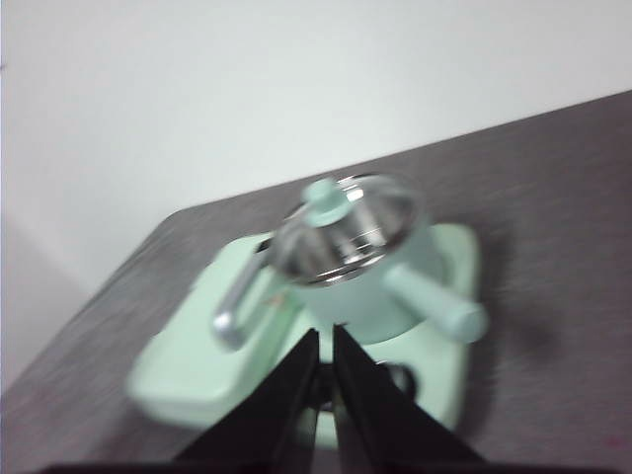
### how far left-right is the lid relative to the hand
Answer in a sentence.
The left-right offset of the lid with respect to the end effector is 1.0 in right.

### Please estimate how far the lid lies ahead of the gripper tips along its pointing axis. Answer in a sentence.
Only counting the approach direction, the lid is forward of the fingertip plane by 11.7 in.

